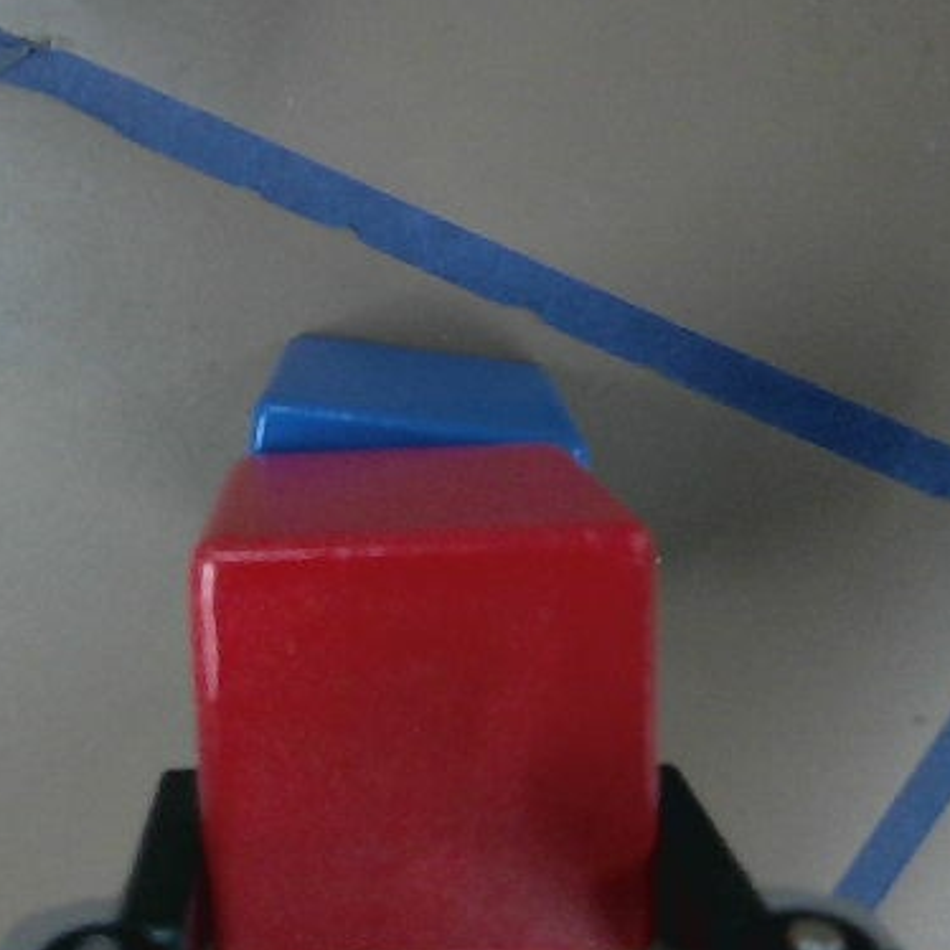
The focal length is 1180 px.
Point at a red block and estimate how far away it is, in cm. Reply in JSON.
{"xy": [422, 621], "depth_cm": 12.7}
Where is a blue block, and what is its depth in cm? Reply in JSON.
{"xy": [339, 392], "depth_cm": 18.2}
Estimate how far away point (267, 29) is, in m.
0.205
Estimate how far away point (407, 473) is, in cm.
15.6
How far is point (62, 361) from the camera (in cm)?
22.3
